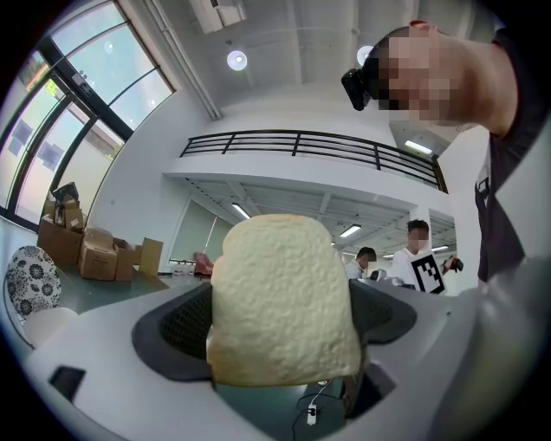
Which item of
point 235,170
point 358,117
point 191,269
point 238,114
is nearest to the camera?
point 235,170

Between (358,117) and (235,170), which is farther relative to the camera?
(358,117)

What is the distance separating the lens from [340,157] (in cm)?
199.6

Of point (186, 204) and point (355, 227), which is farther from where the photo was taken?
point (186, 204)

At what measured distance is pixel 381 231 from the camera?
3.08 metres

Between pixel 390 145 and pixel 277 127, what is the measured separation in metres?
2.58

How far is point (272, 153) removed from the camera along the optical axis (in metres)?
2.33

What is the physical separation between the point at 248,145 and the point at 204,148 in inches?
49.46

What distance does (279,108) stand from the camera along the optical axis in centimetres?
287.2

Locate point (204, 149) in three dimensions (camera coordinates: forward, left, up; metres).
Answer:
(2.817, 1.770, 1.775)

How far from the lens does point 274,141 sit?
2417mm

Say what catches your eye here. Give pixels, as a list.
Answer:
- bread [282, 302]

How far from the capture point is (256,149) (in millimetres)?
2378

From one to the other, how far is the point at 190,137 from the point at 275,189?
3095mm

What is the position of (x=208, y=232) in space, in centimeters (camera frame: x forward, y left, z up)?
(491.4, 268.8, -48.8)

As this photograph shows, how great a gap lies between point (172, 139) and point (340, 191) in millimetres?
4111

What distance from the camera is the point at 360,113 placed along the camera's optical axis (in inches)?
94.61

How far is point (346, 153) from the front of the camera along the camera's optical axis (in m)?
2.06
